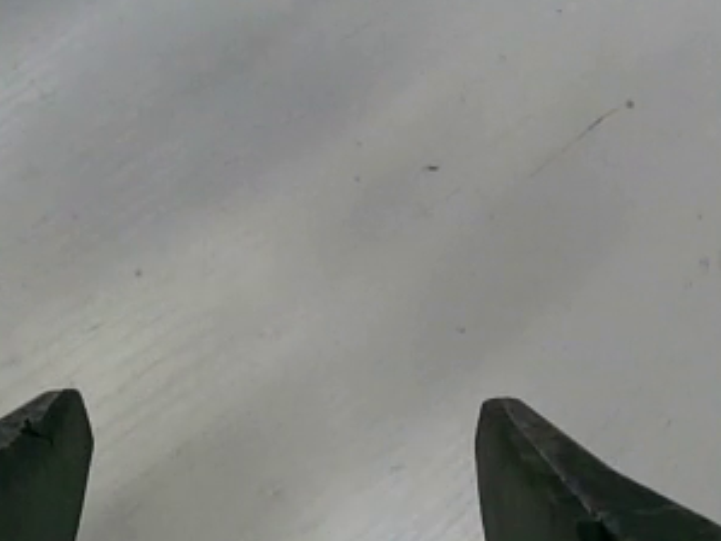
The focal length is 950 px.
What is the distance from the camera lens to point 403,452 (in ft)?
0.803

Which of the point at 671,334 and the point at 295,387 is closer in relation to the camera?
the point at 295,387

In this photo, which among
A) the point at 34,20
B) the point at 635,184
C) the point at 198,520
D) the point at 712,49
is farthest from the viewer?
the point at 712,49

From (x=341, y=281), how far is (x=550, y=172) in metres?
0.072

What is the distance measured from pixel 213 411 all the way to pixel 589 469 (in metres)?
0.143

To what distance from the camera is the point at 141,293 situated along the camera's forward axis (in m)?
0.241

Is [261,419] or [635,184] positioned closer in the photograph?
[261,419]

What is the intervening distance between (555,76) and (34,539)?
0.216 meters

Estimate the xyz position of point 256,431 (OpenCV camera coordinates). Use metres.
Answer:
(-0.026, 0.041, 0.238)

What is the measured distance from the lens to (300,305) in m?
0.250

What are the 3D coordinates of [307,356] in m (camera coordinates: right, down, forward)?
(-0.014, 0.022, 0.246)

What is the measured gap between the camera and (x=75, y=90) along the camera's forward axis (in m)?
0.252

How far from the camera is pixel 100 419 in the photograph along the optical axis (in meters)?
0.230

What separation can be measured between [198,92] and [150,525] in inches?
4.56

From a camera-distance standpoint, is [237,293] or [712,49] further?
[712,49]

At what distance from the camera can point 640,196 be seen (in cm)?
28.3

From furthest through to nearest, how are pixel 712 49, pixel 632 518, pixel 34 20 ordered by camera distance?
1. pixel 712 49
2. pixel 34 20
3. pixel 632 518

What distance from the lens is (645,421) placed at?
0.862 feet

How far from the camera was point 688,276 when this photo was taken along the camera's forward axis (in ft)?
0.915

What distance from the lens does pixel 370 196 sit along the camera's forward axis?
0.263m

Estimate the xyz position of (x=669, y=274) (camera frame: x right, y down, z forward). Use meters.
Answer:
(0.089, 0.001, 0.278)

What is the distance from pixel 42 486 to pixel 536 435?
0.066 metres

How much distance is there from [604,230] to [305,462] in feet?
0.361
